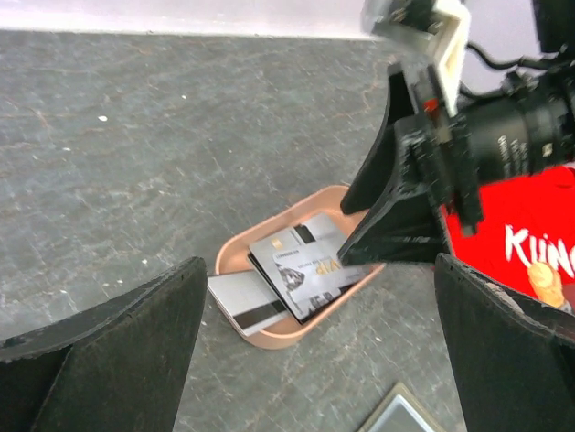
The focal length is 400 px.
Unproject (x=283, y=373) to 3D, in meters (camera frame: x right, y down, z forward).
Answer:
(-0.002, 0.134, 0.336)

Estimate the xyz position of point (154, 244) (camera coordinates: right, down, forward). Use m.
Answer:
(-0.120, 0.026, 0.373)

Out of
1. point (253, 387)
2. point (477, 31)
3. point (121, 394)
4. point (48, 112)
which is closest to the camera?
point (121, 394)

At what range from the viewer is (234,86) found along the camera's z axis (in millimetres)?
533

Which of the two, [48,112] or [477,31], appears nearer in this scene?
[48,112]

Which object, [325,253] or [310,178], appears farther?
[310,178]

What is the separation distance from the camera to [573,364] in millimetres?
62

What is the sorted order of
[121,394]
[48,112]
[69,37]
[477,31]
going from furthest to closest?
[477,31] > [69,37] > [48,112] > [121,394]

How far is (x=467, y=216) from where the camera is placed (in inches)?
9.04

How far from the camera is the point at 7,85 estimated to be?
0.432 meters

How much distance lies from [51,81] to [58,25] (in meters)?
0.099

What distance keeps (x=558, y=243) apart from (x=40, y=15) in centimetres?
72.7

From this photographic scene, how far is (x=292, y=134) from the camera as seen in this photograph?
0.511m

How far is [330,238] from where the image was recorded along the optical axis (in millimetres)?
417

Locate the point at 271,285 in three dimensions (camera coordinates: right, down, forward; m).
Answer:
(-0.014, 0.064, 0.370)

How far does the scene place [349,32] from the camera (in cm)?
70.6

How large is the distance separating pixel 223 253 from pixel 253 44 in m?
0.391

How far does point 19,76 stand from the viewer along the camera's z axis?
1.450 ft

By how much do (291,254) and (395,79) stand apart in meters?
0.196

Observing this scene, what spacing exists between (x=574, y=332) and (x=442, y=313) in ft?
0.208

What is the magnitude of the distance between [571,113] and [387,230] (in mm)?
121

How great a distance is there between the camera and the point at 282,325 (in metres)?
0.345

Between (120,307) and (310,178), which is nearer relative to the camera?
(120,307)
